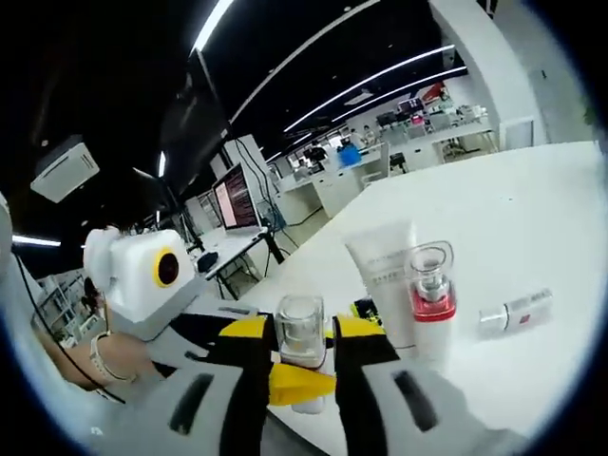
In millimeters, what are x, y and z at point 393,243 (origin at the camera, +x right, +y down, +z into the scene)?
(71, 12, 143)

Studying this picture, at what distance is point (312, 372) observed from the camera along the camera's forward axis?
9.7cm

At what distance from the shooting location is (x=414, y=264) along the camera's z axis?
0.128 m

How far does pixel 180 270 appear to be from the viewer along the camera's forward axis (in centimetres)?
12.7

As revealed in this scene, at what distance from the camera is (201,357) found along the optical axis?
3.79 inches

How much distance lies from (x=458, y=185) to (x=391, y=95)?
18.259 feet

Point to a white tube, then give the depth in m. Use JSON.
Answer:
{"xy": [382, 280], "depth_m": 0.152}

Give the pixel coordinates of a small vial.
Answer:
(515, 310)

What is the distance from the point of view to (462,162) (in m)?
0.709

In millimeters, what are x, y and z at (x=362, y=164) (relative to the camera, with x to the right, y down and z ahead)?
(808, -847, 2507)

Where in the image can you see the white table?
[532, 237]

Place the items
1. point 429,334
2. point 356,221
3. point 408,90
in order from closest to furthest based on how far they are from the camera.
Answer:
point 429,334 < point 356,221 < point 408,90

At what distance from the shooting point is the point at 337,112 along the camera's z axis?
16.615 ft

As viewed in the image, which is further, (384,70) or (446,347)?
(384,70)

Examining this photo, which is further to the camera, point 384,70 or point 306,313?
point 384,70

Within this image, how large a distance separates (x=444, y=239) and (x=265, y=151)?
17.904 feet

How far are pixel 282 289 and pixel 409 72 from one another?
5.879 meters

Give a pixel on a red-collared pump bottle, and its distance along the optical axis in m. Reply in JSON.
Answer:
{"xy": [431, 304], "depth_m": 0.119}

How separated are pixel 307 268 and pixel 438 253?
467 millimetres

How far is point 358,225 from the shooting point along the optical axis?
66.8 centimetres

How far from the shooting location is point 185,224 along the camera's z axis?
4.243 feet
